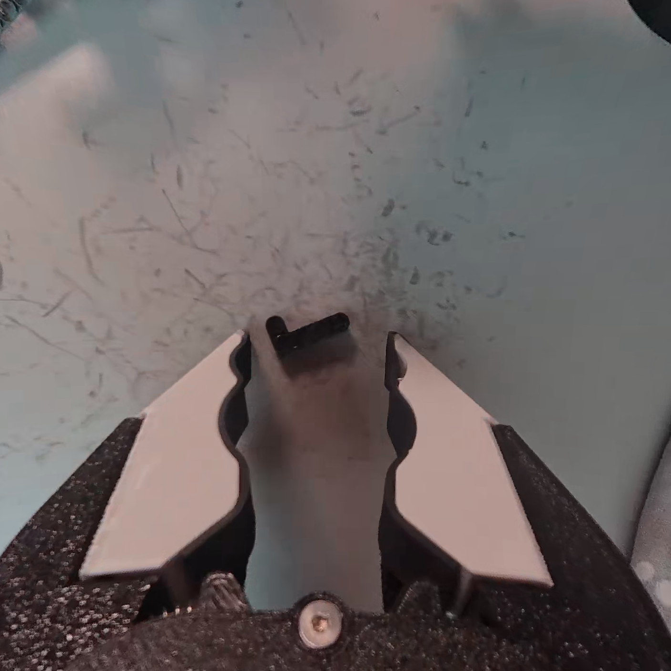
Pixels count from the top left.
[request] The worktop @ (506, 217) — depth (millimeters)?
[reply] It's about 177 mm away.
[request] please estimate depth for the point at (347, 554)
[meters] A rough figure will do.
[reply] 0.15 m or so.
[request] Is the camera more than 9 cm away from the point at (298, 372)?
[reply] yes
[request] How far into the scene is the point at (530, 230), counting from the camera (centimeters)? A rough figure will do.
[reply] Looks like 18 cm.
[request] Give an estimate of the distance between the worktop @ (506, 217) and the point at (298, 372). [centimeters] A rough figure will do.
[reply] It's about 11 cm.
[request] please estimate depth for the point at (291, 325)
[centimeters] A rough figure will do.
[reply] Roughly 16 cm from the viewpoint.
